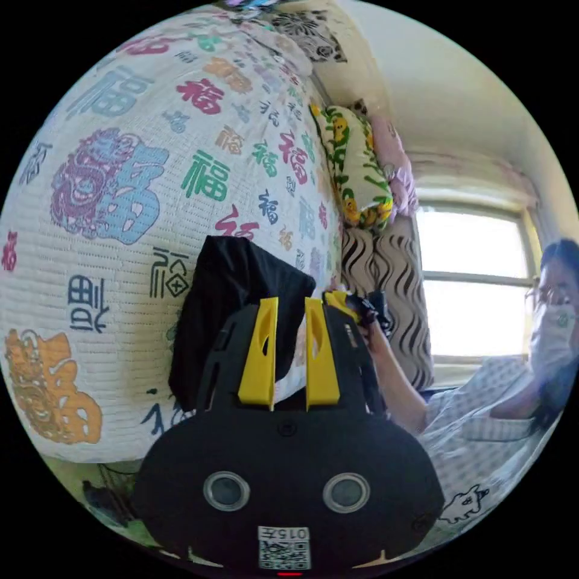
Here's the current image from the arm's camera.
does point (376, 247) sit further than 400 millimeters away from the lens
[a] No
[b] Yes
b
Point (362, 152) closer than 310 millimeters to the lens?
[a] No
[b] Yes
a
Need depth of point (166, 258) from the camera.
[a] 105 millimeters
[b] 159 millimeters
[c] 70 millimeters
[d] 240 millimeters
b
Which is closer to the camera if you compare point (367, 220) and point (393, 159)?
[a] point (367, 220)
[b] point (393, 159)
b
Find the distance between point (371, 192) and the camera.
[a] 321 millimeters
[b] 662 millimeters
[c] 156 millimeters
b
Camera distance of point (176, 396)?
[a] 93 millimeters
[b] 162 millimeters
b
